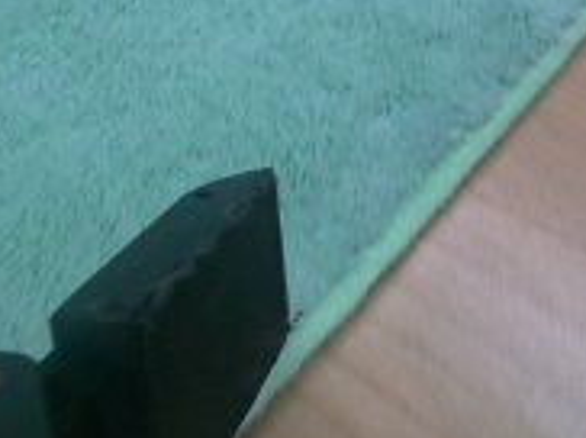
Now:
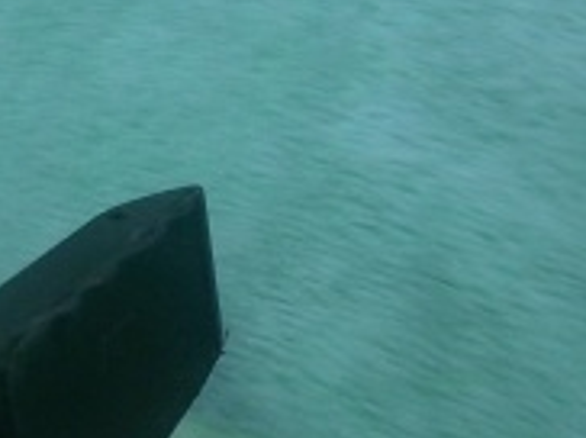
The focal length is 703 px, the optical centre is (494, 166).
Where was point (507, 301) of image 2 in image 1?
hidden
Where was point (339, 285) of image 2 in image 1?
hidden
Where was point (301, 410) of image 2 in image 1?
out of view
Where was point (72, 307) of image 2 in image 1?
on the gripper
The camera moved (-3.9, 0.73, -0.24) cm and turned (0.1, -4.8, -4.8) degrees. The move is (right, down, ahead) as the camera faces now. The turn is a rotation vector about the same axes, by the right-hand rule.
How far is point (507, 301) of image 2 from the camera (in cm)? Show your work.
In image 1: hidden, so can't triangulate
Estimated depth ~ 12.7 cm
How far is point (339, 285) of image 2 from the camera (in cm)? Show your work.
In image 1: hidden, so can't triangulate
Estimated depth ~ 13.0 cm
